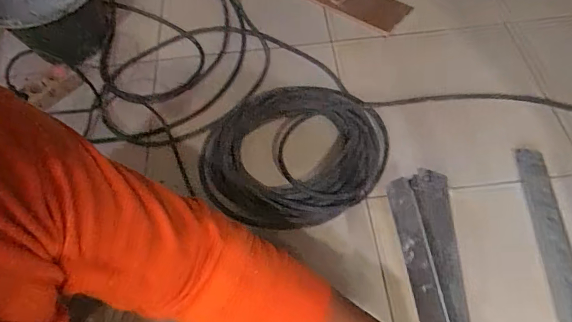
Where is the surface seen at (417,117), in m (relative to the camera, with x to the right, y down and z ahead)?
(0.248, -0.082, 0.790)

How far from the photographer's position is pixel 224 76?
0.906 metres

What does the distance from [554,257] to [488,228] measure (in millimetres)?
97

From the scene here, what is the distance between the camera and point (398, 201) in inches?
19.91

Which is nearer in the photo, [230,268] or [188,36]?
[230,268]

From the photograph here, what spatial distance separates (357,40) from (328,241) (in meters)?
0.472

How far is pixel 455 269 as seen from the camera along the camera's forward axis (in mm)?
635

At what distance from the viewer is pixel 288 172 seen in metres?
0.752

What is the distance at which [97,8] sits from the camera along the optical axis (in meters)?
0.940

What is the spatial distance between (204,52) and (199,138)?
22.7 centimetres

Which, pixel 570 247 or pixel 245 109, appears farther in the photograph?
pixel 245 109

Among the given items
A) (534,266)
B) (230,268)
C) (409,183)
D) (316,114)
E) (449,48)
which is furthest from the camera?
(449,48)

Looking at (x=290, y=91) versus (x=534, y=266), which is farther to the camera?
(x=290, y=91)

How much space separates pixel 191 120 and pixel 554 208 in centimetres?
66.3

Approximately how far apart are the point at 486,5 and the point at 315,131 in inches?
31.21

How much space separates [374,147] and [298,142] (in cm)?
13.9

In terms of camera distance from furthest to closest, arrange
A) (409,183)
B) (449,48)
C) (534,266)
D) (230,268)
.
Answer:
(449,48) → (534,266) → (409,183) → (230,268)

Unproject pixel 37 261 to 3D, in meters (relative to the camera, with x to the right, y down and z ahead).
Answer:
(-0.142, 0.057, 0.243)

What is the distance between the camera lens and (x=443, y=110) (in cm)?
79.6

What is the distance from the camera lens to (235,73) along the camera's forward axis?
91.0 cm

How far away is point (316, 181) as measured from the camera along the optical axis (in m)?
0.735

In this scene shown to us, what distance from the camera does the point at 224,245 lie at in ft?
1.183

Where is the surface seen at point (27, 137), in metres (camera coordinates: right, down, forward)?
(-0.145, -0.013, 0.237)
